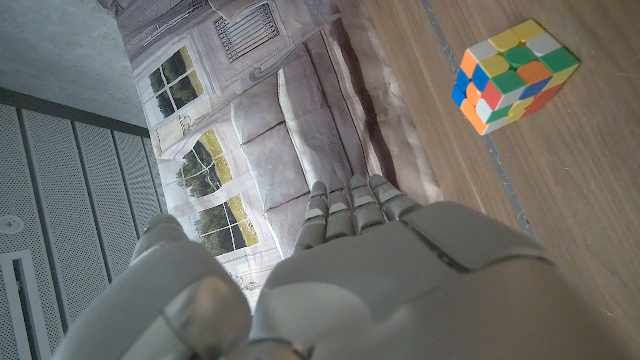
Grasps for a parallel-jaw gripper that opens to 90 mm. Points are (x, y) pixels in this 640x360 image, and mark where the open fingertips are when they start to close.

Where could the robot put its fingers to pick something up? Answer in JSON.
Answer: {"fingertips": [[493, 27], [522, 129]]}

